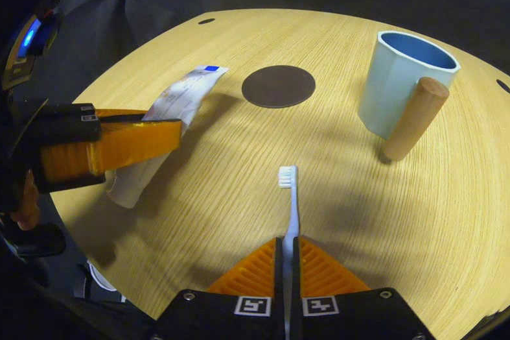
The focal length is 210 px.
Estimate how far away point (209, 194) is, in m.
0.168
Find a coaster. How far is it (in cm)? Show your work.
Position in the image: (278, 86)
Opposite edges: (241, 89), (315, 84)
Span in the image = sqrt((315 - 241)^2 + (89 - 84)^2) = 74 px
Actual span: about 9.2 cm
Depth = focal length * actual span / span in the image = 210 * 9.2 / 74 = 26.1 cm
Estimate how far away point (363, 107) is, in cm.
19.5
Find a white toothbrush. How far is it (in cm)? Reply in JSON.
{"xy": [295, 219], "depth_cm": 14.9}
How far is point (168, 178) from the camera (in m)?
0.179
